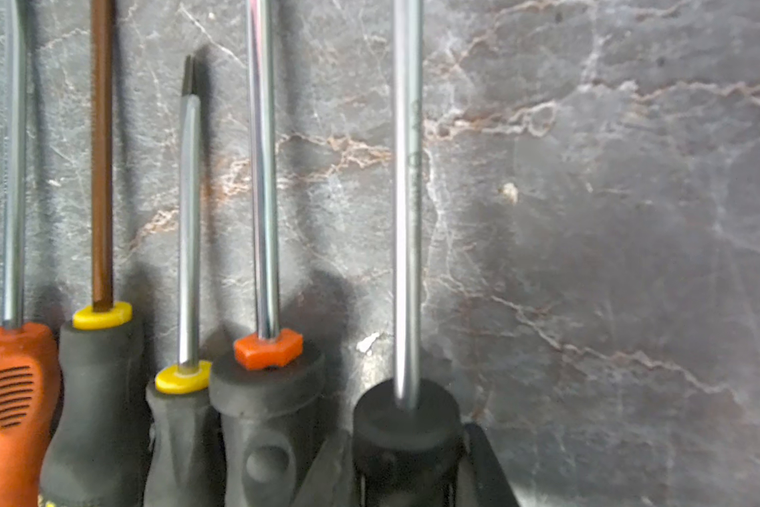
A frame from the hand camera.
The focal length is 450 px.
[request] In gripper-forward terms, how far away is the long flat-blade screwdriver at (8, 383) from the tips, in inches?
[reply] 1 in
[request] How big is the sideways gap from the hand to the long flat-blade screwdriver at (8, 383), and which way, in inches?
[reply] 4 in left
